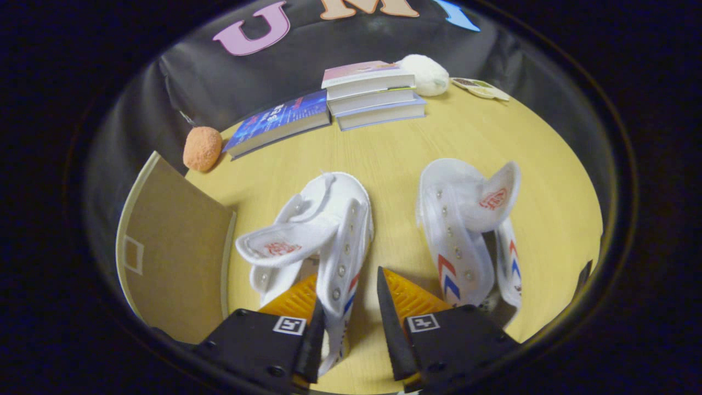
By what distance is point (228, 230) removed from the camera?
225 mm

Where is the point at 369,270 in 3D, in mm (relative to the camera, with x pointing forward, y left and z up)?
(162, -14, -73)

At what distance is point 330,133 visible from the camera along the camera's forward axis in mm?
314

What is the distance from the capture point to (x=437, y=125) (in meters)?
0.271

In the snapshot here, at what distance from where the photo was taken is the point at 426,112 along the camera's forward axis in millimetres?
302

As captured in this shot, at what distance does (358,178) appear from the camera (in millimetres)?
234

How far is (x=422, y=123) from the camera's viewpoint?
0.282 m

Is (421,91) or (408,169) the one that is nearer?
(408,169)

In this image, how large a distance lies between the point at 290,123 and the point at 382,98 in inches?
7.36

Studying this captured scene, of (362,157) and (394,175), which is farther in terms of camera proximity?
(362,157)

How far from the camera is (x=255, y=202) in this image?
0.248 metres

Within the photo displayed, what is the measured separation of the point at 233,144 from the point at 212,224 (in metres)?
0.248

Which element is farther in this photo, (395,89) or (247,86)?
(247,86)

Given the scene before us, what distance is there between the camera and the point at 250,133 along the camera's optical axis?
1.111ft

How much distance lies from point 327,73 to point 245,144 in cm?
28.0

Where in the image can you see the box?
(170, 247)

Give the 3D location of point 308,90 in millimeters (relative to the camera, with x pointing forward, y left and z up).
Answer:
(577, 193, 535)

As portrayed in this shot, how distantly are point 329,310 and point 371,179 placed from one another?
18.1cm
